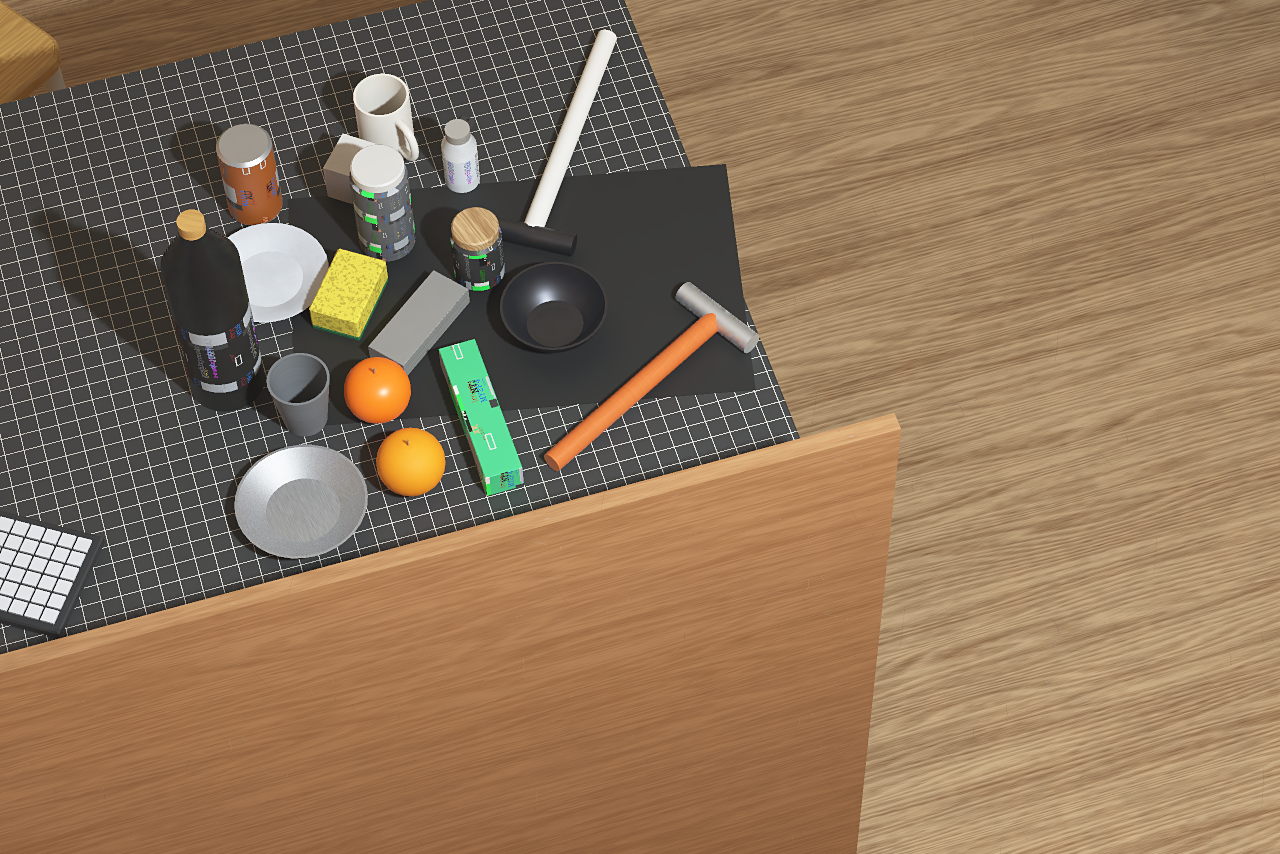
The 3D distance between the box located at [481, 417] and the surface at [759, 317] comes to 1.2 metres.
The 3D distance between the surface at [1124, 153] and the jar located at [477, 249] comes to 1.6 metres.
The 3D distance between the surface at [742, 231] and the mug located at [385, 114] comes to 1.1 metres.
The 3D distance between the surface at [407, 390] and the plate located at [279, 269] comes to 0.3 metres.
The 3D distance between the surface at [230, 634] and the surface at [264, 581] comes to 0.4 metres.
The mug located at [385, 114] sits 3.7 metres from the camera.
